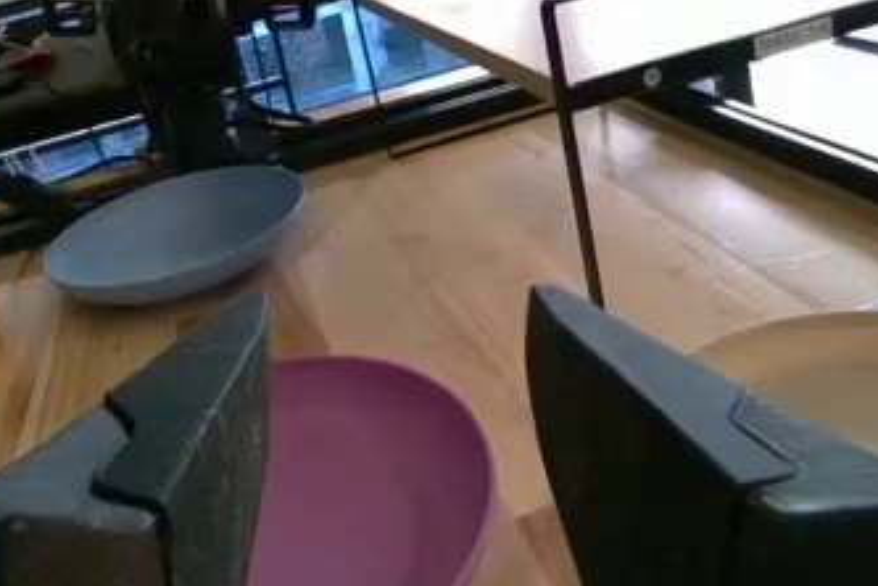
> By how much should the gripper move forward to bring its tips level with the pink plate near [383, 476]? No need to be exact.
20 cm.
